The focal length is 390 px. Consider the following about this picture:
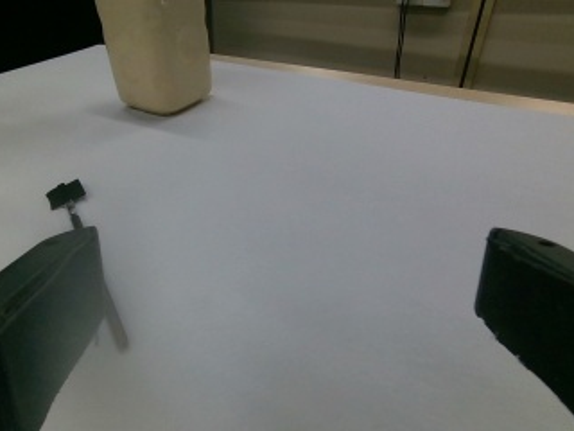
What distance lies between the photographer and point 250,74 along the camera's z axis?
1.597ft

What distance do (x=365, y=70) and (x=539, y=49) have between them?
54.2 centimetres

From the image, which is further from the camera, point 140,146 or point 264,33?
point 264,33

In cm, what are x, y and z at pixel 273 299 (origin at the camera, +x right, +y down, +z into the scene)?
(-0.7, 4.1, 19.4)

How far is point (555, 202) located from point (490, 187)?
0.04 meters

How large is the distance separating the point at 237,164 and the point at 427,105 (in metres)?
0.21

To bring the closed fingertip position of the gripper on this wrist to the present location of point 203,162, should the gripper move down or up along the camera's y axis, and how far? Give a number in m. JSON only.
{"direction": "up", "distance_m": 0.049}

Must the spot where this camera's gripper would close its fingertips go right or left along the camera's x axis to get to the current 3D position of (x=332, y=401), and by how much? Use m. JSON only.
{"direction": "right", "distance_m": 0.018}

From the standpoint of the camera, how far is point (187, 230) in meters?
0.24

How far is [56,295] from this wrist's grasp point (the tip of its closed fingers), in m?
0.06

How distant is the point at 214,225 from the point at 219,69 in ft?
1.10

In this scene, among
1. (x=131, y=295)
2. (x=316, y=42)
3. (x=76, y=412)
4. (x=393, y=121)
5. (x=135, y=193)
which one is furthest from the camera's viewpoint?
(x=316, y=42)

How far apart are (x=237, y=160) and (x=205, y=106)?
0.13m

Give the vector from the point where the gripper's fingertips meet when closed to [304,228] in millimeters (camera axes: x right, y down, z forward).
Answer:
(11, 2, 125)

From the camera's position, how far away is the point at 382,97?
414 millimetres

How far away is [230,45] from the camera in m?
1.70

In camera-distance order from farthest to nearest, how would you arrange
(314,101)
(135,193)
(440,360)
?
(314,101), (135,193), (440,360)

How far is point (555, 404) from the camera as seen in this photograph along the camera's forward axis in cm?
15.3

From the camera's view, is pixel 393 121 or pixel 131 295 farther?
pixel 393 121

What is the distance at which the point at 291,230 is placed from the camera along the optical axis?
23.7cm

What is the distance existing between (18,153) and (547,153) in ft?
1.42

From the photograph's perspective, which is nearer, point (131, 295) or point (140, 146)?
point (131, 295)

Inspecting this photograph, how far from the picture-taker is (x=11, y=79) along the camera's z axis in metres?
0.50

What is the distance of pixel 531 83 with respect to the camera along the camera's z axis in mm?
1323

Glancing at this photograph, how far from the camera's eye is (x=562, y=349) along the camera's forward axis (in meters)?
0.07

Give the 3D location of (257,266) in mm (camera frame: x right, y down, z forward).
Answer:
(-16, 28, 212)

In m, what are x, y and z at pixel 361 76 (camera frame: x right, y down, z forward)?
(0.100, -0.189, 0.539)
